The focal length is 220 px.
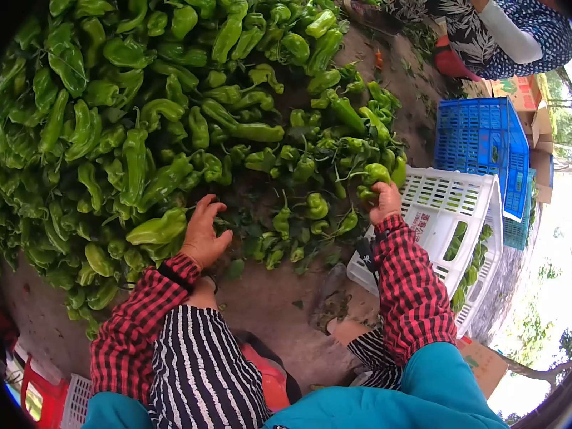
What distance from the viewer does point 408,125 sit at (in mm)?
618

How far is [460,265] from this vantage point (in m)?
0.33

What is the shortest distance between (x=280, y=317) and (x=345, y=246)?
0.29 meters

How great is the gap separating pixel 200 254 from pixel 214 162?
195mm

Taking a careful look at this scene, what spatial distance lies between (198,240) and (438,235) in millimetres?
507

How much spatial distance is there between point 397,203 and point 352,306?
471 millimetres

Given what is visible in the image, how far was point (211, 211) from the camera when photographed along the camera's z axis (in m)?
0.36

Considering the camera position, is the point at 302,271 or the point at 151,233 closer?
the point at 151,233

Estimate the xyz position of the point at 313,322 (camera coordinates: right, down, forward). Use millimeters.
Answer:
(79, 327, 605)

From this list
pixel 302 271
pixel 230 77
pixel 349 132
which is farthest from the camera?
pixel 302 271

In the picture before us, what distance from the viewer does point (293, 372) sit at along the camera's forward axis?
708mm

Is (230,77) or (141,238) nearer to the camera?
(141,238)

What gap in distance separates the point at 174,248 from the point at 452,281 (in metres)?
0.57

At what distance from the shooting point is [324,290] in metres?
0.58

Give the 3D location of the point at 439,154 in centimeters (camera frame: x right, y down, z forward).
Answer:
(58.1, -23.3, 66.5)

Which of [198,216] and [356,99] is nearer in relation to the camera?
[198,216]

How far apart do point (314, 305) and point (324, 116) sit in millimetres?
532

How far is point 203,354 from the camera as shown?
175 mm

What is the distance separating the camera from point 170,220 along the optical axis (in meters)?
0.35

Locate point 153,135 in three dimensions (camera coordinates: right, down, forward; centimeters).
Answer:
(-26.1, -15.3, 35.4)

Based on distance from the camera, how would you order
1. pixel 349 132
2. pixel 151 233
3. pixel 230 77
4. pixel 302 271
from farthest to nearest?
pixel 302 271, pixel 349 132, pixel 230 77, pixel 151 233

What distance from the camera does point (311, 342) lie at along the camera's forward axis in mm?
686

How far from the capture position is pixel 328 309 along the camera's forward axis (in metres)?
0.58
